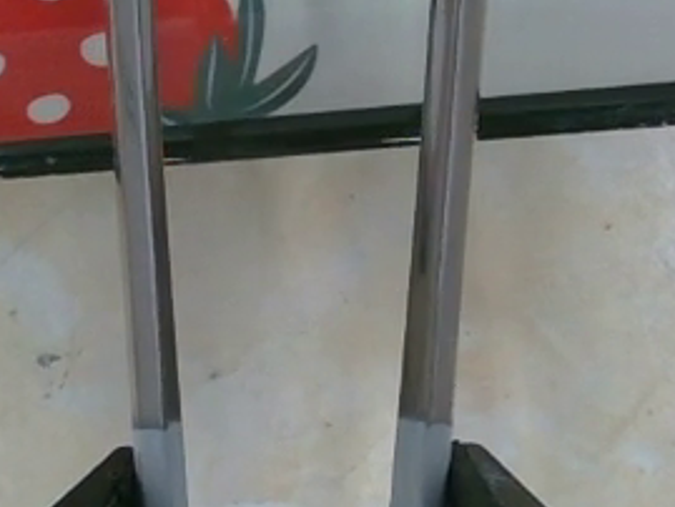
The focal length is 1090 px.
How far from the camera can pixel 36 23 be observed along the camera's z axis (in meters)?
0.192

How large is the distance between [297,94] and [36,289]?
0.210ft

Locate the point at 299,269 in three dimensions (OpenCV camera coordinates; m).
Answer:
(-0.007, 0.003, 0.206)

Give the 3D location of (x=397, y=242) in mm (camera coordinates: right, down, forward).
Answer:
(11, -2, 205)

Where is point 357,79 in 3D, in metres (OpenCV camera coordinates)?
(0.003, -0.030, 0.191)

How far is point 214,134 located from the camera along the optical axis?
0.186 metres

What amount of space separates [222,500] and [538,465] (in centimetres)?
6.4

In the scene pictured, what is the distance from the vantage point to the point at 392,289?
0.207 meters

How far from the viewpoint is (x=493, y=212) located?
8.02 inches

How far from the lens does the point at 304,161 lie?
7.92 inches

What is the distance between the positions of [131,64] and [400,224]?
5.7 centimetres

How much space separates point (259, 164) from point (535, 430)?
0.247ft

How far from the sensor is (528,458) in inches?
8.48

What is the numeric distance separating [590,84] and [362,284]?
0.055 meters

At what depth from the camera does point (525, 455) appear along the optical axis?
0.706 feet

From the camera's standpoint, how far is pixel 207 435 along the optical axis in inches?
8.42

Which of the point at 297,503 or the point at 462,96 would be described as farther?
the point at 297,503

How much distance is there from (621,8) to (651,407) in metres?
0.076

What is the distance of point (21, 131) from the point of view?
0.187m
